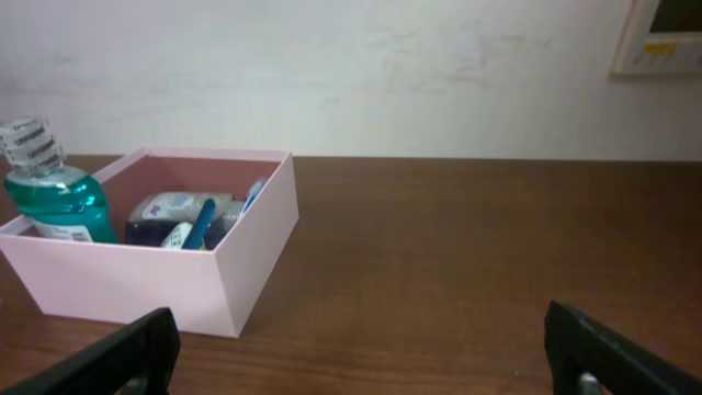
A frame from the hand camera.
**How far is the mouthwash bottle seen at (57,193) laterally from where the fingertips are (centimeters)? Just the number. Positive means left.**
+21.7

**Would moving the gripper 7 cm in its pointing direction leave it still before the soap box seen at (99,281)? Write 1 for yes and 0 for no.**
1

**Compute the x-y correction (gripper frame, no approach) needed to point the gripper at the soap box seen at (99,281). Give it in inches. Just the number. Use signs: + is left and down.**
+7.9, +4.3

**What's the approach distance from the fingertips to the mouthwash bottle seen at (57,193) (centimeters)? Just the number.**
16.6

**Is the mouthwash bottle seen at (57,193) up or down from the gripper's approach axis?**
down

